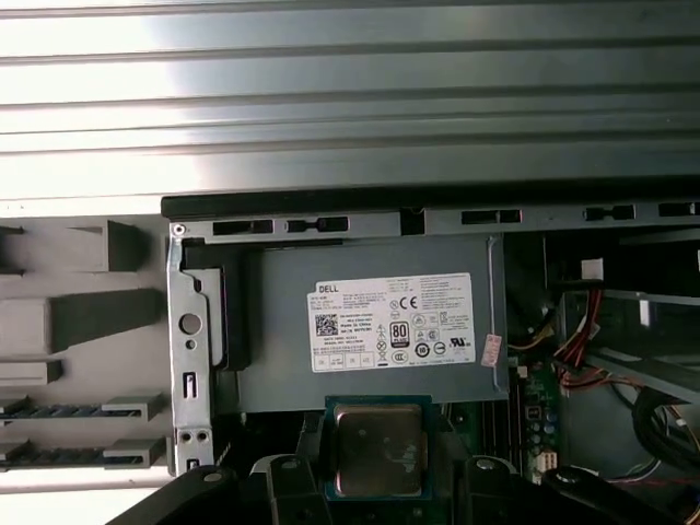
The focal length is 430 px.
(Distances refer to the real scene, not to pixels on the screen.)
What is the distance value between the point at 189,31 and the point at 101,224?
18.1 cm

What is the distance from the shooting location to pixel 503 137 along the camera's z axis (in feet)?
1.199

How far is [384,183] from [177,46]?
0.687ft

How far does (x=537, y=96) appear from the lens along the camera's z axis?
366 mm

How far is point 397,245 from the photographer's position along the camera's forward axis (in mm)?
204

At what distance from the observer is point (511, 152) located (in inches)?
14.39

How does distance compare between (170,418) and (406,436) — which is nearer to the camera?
(406,436)

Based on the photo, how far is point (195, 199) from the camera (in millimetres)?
191

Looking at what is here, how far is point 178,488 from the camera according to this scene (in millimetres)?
96

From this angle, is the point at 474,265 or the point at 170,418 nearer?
the point at 474,265

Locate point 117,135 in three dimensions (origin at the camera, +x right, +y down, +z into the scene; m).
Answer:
(-0.196, -0.112, 0.361)

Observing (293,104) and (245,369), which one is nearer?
(245,369)

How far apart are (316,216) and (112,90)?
280 millimetres

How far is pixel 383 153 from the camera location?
0.364 m

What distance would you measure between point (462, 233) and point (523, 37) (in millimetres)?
267

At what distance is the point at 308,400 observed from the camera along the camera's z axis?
0.204 meters

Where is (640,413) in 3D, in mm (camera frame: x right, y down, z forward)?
(207, 104, 305)

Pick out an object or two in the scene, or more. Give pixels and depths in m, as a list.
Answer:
- cpu [380,446]: 0.148 m
